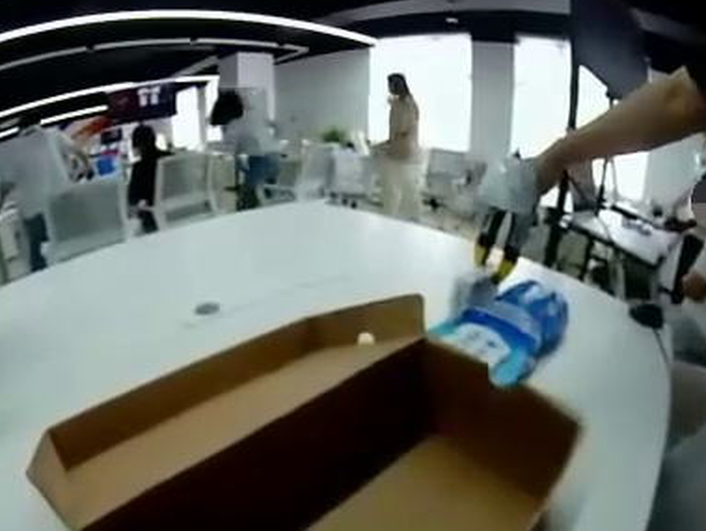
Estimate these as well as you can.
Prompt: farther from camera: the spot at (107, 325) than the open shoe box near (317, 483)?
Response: Yep

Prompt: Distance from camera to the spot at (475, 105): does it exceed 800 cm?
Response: Nope

